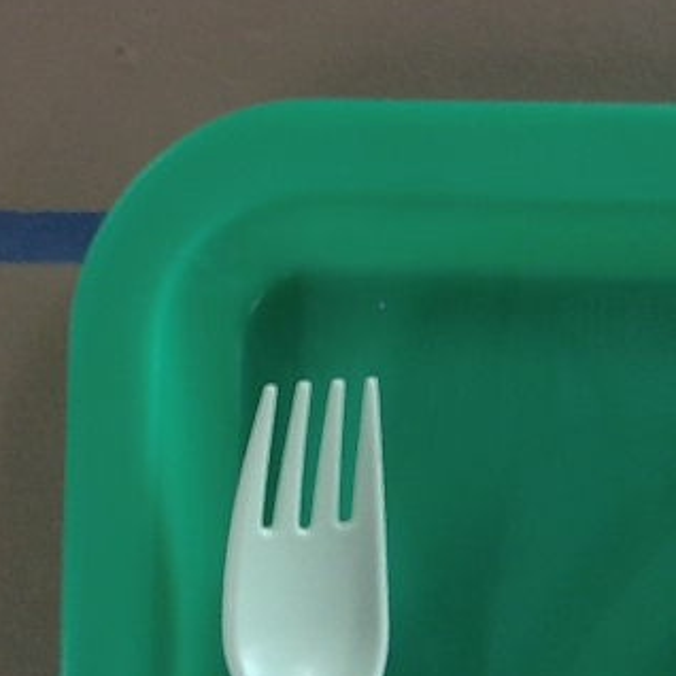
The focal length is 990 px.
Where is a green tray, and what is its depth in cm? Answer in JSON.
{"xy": [640, 326], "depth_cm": 17.4}
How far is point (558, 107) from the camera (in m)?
0.14
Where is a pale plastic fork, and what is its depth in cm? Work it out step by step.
Location: (305, 587)
Endpoints: (224, 610), (385, 610)
Size in the image = 385 - 224 = 161 px
Physical size ~ 2.4 cm
Depth = focal length * physical size / size in the image = 990 * 2.4 / 161 = 14.8 cm
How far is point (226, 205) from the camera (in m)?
0.15
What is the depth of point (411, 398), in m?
0.18
